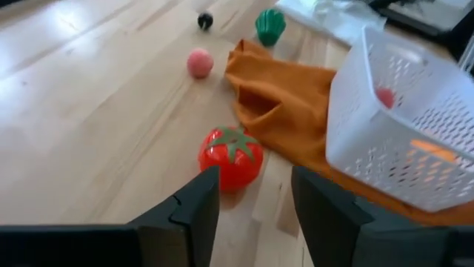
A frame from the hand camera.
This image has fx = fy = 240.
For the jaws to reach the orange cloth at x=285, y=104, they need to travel 0.036 m to the right, 0.003 m up and 0.140 m forward.
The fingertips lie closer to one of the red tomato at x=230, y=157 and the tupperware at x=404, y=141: the red tomato.
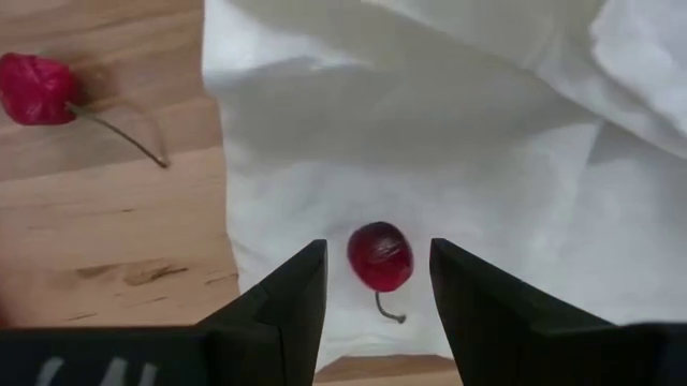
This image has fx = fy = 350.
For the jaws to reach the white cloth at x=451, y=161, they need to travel 0.023 m to the right, 0.025 m up and 0.017 m forward.
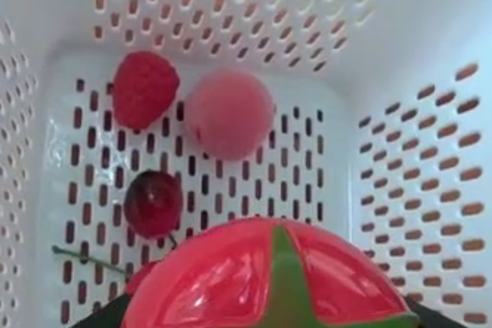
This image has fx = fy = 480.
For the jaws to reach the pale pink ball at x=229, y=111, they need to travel 0.009 m to the left, 0.039 m up and 0.082 m forward.
